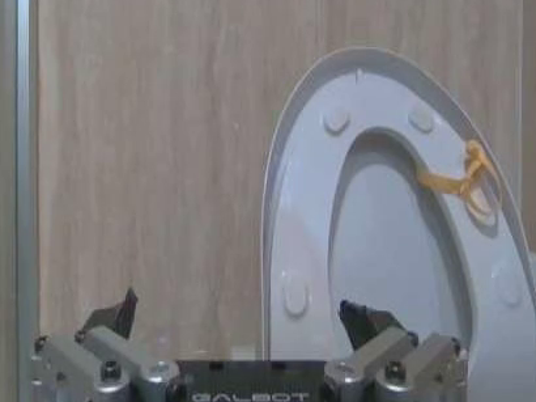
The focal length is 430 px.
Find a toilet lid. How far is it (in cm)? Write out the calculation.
Position in the image: (357, 232)
Endpoints: (262, 259), (527, 259)
Size in the image = 527 - 262 = 265 px
Physical size ~ 35.8 cm
Distance from the camera = focal length * physical size / size in the image = 430 * 35.8 / 265 = 58.1 cm
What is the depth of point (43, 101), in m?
0.838
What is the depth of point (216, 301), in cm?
86.6
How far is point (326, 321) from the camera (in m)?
0.539
